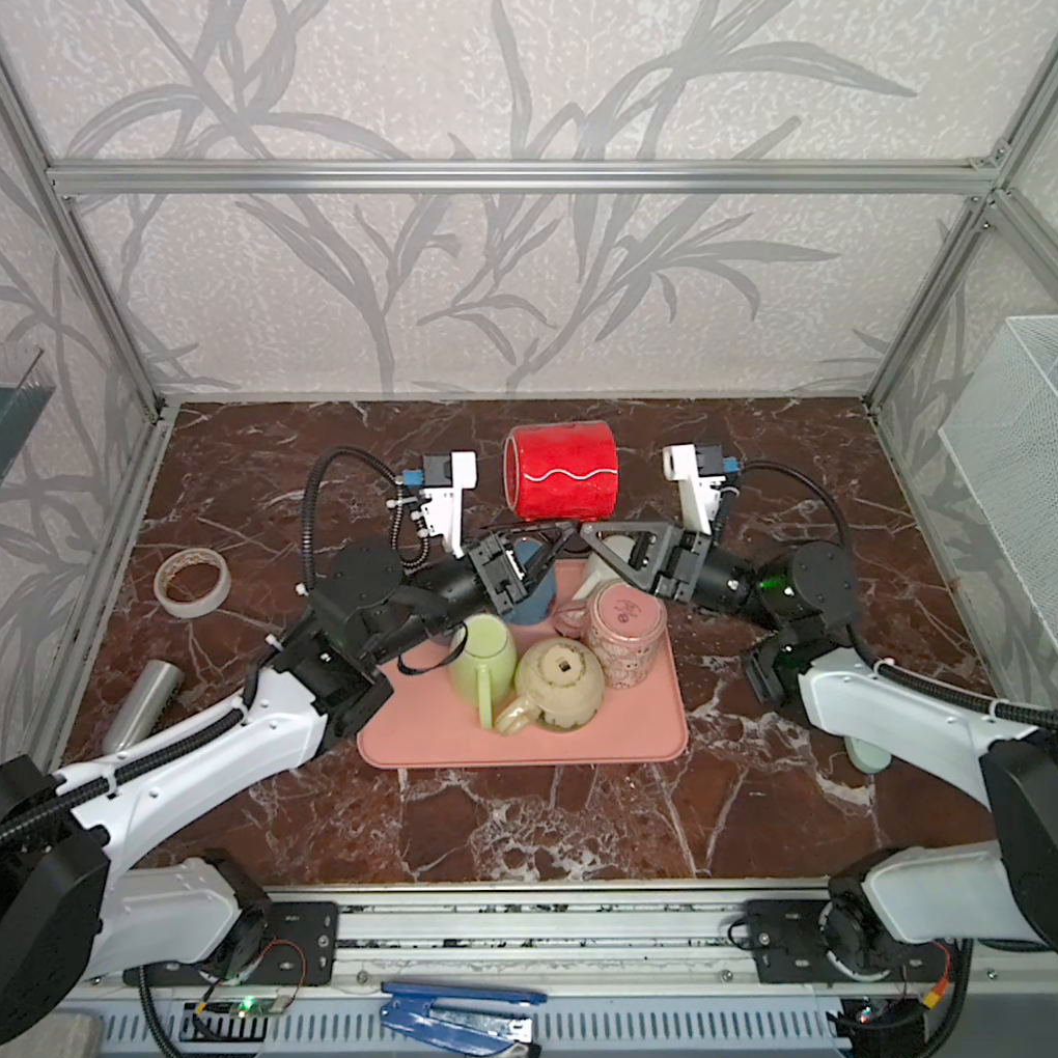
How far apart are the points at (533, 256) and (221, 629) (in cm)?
66.3
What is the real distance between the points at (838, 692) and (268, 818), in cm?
60.1
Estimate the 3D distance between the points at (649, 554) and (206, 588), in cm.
62.4
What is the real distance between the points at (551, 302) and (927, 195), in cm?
51.9
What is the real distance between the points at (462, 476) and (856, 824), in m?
0.598
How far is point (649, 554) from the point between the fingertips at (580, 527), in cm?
6.6
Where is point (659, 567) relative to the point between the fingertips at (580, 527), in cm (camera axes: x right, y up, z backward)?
6.6, -3.3, 2.7
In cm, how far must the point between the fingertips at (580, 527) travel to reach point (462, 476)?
12.5
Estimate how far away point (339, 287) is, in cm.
112.5
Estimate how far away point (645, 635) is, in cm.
84.5
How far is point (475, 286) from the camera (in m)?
1.130
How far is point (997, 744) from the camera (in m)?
0.468
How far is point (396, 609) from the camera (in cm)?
58.2
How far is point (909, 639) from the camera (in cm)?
97.4
